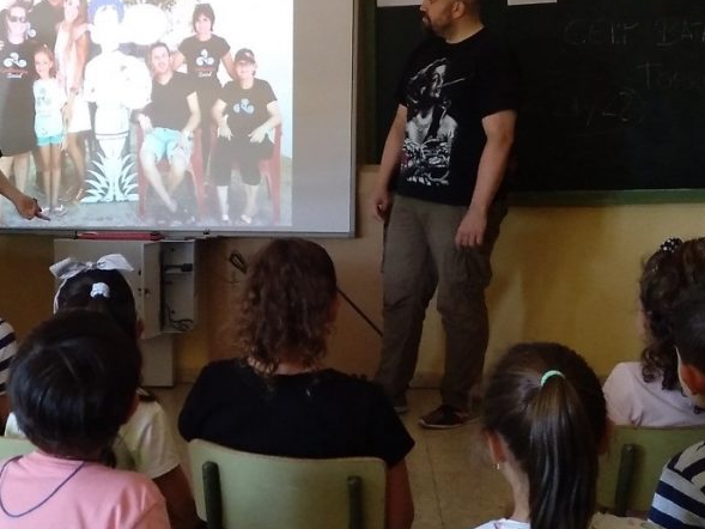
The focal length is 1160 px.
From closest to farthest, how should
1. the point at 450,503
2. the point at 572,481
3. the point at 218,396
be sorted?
the point at 572,481
the point at 218,396
the point at 450,503

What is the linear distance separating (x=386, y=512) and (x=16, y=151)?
3.07 metres

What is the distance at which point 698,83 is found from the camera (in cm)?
460

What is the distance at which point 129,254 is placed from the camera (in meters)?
4.38

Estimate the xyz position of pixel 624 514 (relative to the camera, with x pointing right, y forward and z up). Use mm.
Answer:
(462, 2101, -429)

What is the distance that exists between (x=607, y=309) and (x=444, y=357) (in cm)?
67

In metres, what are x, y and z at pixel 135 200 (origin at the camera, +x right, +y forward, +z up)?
(-0.86, 4.55, 0.25)

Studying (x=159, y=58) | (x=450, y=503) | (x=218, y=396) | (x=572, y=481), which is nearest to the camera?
(x=572, y=481)

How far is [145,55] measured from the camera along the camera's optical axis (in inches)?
177

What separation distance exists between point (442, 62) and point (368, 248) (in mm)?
875

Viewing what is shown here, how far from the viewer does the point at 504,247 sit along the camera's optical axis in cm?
472

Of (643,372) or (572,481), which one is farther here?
(643,372)

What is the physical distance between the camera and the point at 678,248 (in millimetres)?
2491

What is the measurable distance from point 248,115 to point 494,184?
1.02 meters

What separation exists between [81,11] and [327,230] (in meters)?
1.30

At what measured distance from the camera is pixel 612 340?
15.8 feet

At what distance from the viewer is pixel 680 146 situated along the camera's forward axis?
464 centimetres

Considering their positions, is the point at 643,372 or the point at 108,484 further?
the point at 643,372

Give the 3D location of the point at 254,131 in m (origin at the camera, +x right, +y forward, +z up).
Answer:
(-0.38, 4.53, 0.52)

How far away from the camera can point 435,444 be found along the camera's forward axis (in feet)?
13.6

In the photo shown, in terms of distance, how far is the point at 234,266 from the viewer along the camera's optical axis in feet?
15.4

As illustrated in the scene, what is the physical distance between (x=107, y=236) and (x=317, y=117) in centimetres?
94

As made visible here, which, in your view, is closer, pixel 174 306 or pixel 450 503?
pixel 450 503
